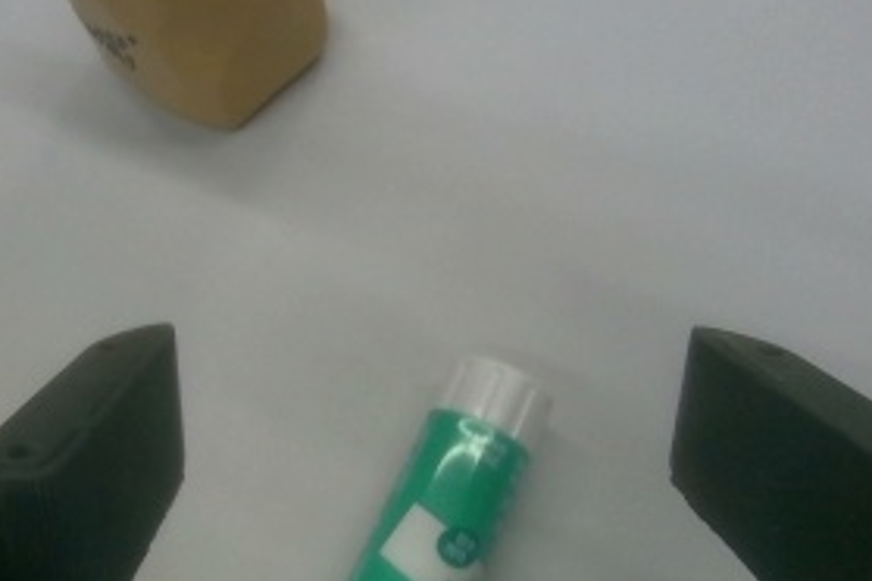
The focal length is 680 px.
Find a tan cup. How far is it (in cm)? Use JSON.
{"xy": [210, 26], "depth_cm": 18.2}
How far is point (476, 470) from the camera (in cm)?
14.0
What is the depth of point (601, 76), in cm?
21.0
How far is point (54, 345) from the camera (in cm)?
19.5
